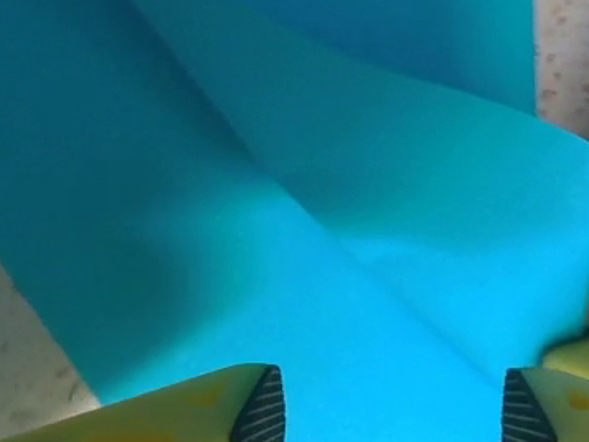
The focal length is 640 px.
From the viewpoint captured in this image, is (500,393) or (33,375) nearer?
(33,375)

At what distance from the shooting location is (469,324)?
0.134 meters

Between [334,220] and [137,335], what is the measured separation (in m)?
0.035

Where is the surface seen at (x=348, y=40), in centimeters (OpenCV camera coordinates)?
(0.8, -2.8, 9.7)

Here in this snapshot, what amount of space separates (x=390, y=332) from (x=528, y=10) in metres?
0.070

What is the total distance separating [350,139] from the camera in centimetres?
10.2

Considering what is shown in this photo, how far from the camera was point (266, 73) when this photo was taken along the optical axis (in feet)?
0.300

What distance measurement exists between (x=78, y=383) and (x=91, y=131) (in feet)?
0.125

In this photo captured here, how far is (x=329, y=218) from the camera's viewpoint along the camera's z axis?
4.30 inches

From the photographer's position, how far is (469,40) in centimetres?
11.0

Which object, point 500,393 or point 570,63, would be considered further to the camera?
point 500,393

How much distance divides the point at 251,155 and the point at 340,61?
1.9 cm

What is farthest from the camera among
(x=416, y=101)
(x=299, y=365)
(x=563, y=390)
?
(x=299, y=365)

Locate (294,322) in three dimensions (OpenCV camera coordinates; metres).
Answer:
(0.000, 0.018, 0.117)

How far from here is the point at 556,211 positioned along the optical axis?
114mm

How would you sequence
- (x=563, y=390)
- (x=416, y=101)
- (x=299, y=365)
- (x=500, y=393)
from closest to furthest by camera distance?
(x=563, y=390) < (x=416, y=101) < (x=299, y=365) < (x=500, y=393)

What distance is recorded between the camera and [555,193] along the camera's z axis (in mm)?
112

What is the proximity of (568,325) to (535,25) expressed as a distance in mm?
64

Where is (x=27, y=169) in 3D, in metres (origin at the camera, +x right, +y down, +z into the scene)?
(-0.032, -0.006, 0.081)

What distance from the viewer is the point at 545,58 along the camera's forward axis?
0.124 m

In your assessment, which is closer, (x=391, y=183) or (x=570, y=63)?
(x=391, y=183)

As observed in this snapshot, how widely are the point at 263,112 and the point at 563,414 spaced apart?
0.184 ft

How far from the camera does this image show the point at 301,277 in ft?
0.372
